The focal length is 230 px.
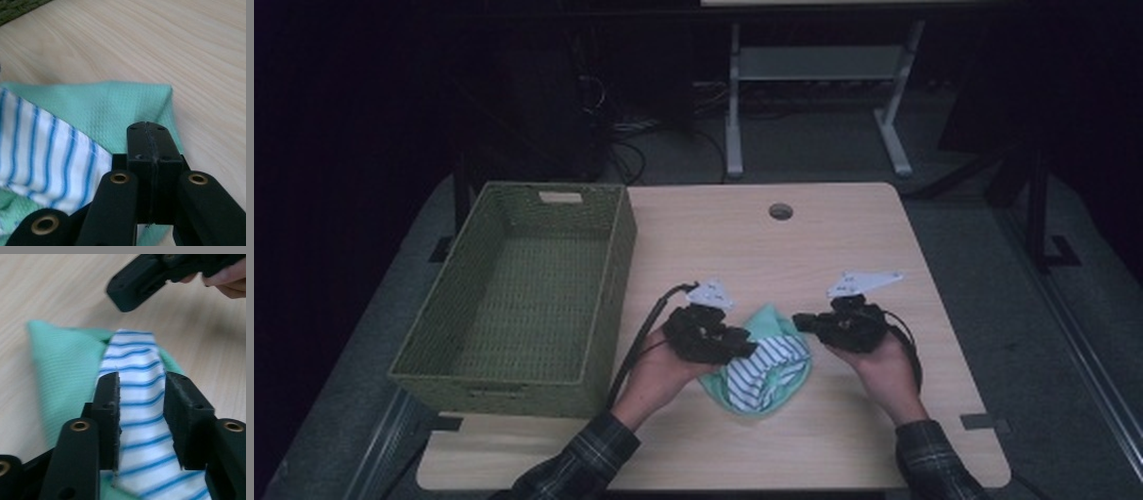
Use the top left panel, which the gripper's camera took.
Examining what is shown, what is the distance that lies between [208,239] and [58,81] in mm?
206

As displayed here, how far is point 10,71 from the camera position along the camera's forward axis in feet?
0.804

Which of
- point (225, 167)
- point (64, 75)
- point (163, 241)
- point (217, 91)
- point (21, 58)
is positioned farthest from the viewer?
point (21, 58)

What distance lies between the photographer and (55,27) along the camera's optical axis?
10.99 inches

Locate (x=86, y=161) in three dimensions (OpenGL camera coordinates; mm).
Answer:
(-25, -27, -160)

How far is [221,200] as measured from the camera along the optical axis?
58mm

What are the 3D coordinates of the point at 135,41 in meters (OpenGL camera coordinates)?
(0.014, 0.086, -0.245)

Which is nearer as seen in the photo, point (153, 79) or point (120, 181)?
point (120, 181)

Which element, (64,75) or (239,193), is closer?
(239,193)

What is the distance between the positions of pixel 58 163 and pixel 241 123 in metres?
0.139

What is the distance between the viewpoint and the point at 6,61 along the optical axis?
0.255m

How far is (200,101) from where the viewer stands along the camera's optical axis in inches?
7.55

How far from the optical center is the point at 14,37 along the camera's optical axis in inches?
10.99

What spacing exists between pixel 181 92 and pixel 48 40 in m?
0.168

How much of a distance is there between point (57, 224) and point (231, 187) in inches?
5.17

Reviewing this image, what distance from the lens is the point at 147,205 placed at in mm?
74

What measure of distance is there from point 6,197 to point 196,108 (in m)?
0.155

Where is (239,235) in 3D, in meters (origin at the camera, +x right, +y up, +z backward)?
(0.024, -0.024, -0.048)

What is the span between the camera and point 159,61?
0.224 m

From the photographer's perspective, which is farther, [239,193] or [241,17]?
[241,17]

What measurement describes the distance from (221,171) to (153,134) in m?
0.093

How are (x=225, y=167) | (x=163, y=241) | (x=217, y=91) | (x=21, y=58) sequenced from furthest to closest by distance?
(x=21, y=58)
(x=217, y=91)
(x=225, y=167)
(x=163, y=241)

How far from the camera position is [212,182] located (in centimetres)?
6.6
